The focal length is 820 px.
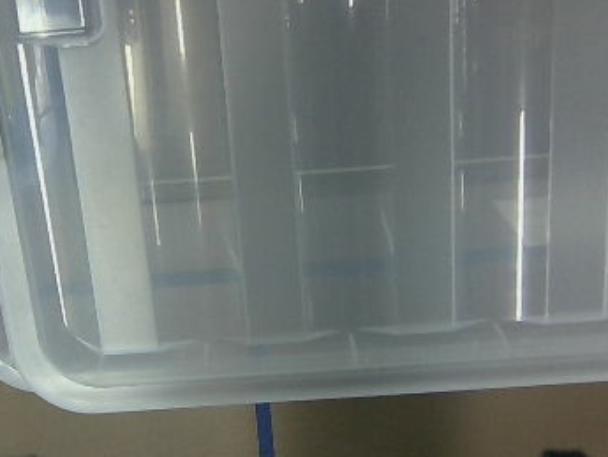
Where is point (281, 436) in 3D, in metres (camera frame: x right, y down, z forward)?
(-0.016, 0.137, 0.550)

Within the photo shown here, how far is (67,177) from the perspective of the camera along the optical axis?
306 mm

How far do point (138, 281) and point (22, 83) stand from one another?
90mm

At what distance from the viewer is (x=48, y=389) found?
0.33m

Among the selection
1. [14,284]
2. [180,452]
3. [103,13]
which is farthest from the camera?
[180,452]

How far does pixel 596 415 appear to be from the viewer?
22.18 inches

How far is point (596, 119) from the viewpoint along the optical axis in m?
0.30

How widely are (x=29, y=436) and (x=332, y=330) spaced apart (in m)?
0.29

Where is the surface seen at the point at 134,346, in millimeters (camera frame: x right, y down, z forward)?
(-69, 48, 333)

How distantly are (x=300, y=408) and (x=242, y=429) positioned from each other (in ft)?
0.14

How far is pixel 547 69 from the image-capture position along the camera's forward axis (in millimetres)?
289

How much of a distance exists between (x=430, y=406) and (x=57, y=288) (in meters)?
0.31

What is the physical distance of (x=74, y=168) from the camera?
1.003 feet

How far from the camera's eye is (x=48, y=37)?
286mm

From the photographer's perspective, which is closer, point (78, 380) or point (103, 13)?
point (103, 13)

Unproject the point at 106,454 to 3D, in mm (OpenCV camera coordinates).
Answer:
(-132, 151, 545)

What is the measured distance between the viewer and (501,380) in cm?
33.3

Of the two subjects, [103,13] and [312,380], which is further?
[312,380]

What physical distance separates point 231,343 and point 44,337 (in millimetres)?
76

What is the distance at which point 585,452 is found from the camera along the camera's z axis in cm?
57.3

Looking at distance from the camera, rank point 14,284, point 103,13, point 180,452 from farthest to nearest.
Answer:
1. point 180,452
2. point 14,284
3. point 103,13

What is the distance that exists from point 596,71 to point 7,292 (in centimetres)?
23.3
